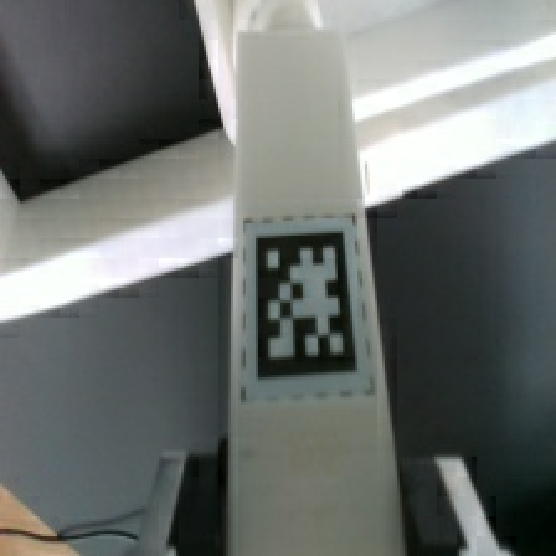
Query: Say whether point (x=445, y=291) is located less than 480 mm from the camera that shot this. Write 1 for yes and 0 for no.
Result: 1
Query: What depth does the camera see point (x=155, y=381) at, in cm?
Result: Roughly 30.6 cm.
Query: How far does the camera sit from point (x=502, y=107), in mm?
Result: Roughly 166 mm.
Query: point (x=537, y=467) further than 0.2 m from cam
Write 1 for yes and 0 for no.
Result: 1
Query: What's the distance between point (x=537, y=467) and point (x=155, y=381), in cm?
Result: Roughly 37.9 cm.
